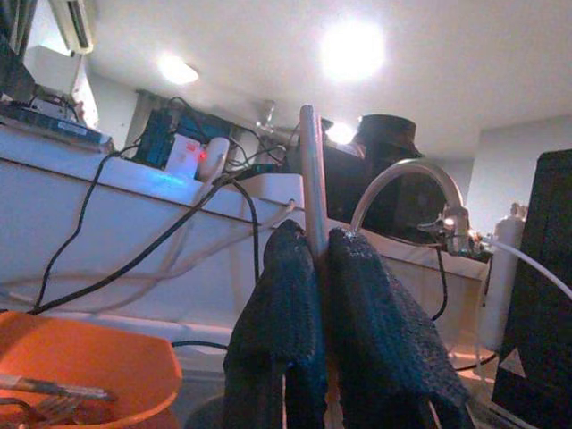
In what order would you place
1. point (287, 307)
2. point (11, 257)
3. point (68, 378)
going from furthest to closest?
point (11, 257) > point (68, 378) > point (287, 307)

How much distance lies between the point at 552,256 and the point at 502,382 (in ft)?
0.729

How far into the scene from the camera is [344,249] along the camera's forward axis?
0.266 ft

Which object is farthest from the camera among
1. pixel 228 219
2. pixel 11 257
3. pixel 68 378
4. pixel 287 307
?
pixel 228 219

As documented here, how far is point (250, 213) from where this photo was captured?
51.5cm

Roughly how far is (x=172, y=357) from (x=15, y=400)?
117 mm

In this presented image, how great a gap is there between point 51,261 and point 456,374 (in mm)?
472

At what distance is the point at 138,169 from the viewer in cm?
44.7

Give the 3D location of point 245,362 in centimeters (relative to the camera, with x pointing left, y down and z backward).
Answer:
(0.8, 2.5, -6.1)

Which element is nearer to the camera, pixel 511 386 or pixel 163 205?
pixel 163 205

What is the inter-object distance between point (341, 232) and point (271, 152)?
486 mm

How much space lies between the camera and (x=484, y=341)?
63.4 cm

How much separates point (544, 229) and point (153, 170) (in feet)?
2.022

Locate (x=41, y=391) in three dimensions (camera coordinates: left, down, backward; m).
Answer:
(0.196, 0.136, -0.280)

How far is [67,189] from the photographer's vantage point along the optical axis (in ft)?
1.407

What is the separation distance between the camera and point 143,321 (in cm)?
48.0

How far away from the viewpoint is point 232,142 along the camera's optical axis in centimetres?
57.7

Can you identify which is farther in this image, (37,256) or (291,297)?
(37,256)

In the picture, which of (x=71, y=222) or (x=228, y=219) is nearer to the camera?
(x=71, y=222)

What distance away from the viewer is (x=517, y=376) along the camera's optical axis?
0.566 m

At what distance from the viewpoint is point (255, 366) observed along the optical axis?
60 mm

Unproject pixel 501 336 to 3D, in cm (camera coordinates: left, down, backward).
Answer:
(-36.4, 20.3, -61.1)

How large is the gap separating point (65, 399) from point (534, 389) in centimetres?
62.0
